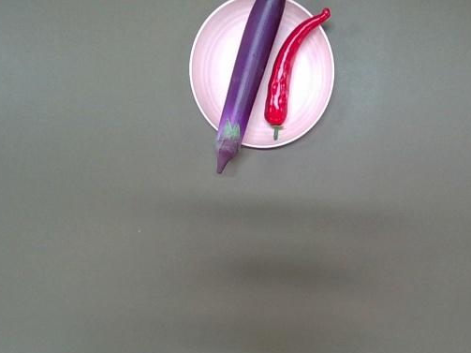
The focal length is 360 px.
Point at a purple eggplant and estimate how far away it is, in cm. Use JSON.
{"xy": [264, 19], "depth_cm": 45.3}
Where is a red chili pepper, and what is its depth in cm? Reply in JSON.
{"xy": [277, 100], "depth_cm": 50.2}
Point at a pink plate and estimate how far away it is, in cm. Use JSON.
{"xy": [216, 42], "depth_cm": 49.5}
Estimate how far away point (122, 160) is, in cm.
54.8
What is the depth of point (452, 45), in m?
0.499
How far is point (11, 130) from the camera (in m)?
0.540
